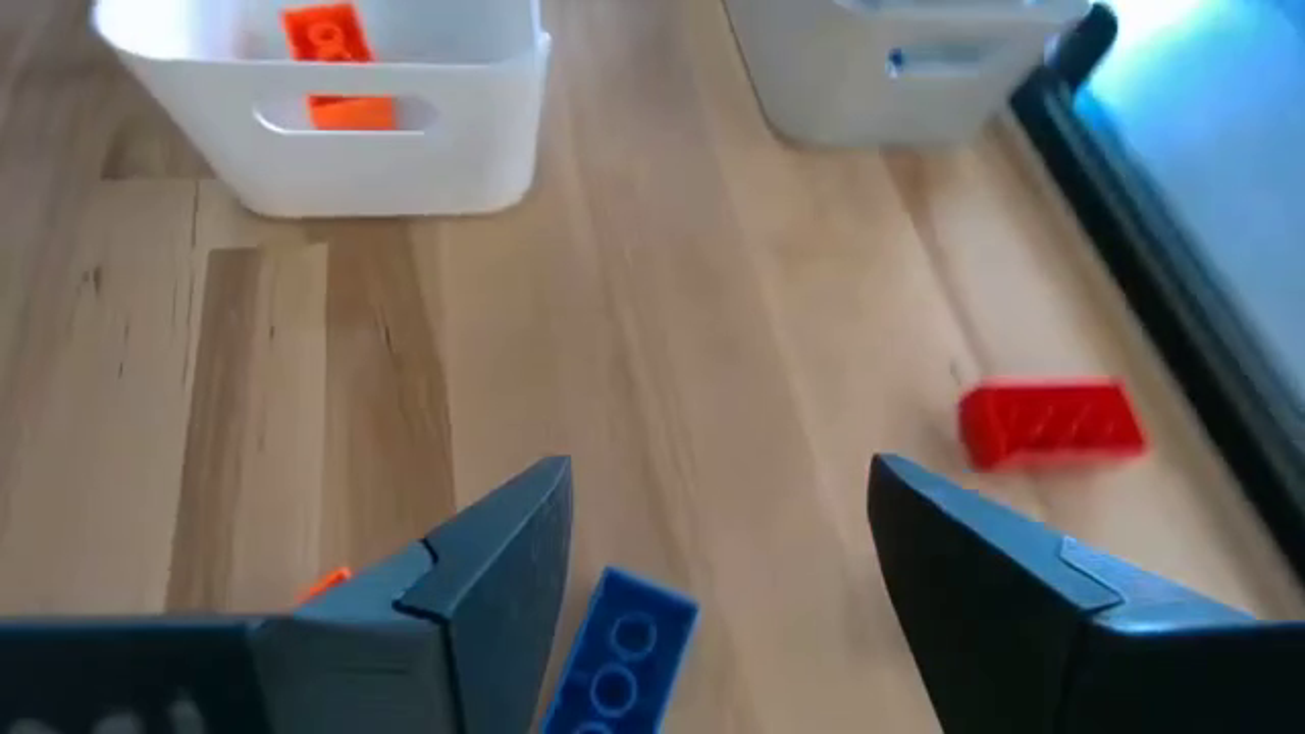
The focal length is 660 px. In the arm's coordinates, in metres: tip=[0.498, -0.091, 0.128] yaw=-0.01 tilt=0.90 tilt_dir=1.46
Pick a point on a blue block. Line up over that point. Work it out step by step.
Blue block: pixel (610, 653)
Going straight down, the gripper lands at: (653, 607)
Gap right in the picture: about -0.012 m
Gap up in the picture: about -0.013 m
Picture right, in the arm's axes = (cos(yaw), sin(yaw)) = (cos(-0.01), sin(-0.01)) = (1.000, -0.010)
Picture up, in the arm's axes = (-sin(yaw), cos(yaw)) = (0.010, 1.000)
Move = gap right * picture right + gap up * picture up = -0.012 * (1.000, -0.010) + (-0.013) * (0.010, 1.000) = (-0.012, -0.013) m
Target = tip + move = (0.498, -0.091) + (-0.012, -0.013) = (0.486, -0.104) m
Distance to move = sqrt((-0.012)^2 + (-0.013)^2) = 0.018 m
Lined up before moving (within 0.02 m)? 0.018 < 0.02, so yes
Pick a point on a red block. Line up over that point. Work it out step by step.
Red block: pixel (1051, 425)
Going straight down, the gripper lands at: (653, 607)
Gap right in the picture: about 0.155 m
Gap up in the picture: about 0.072 m
Picture right, in the arm's axes = (cos(yaw), sin(yaw)) = (cos(-0.01), sin(-0.01)) = (1.000, -0.010)
Picture up, in the arm's axes = (-sin(yaw), cos(yaw)) = (0.010, 1.000)
Move = gap right * picture right + gap up * picture up = 0.155 * (1.000, -0.010) + 0.072 * (0.010, 1.000) = (0.156, 0.070) m
Target = tip + move = (0.498, -0.091) + (0.156, 0.070) = (0.654, -0.021) m
Distance to move = sqrt(0.156^2 + 0.070^2) = 0.171 m
Lined up before moving (within 0.02 m)? 0.171 >= 0.02, so no
